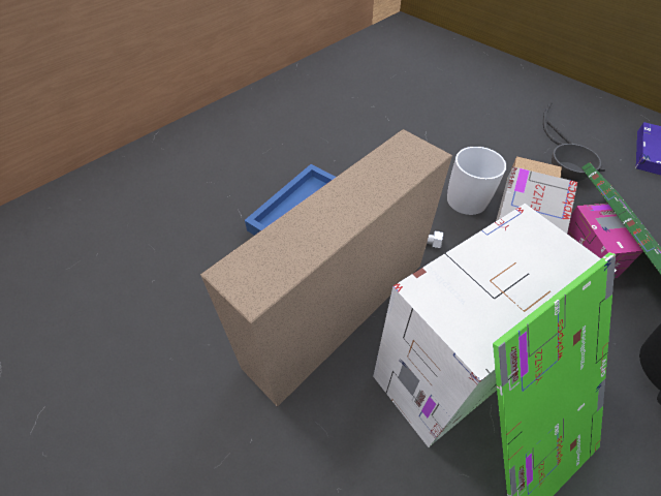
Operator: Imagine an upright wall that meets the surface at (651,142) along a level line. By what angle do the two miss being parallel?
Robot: 90°
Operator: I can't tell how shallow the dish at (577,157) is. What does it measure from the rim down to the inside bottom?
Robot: 2.4 centimetres
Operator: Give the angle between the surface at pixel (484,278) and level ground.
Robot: 0°
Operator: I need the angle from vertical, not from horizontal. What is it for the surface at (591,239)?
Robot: 1°
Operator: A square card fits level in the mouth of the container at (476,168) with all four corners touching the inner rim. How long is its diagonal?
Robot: 5.6 centimetres
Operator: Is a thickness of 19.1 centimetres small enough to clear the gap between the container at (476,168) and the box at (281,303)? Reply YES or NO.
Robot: NO
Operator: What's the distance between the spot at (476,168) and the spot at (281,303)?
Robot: 37.8 centimetres
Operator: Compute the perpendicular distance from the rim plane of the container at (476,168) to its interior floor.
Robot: 6.2 centimetres
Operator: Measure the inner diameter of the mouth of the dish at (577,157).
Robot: 5.8 centimetres
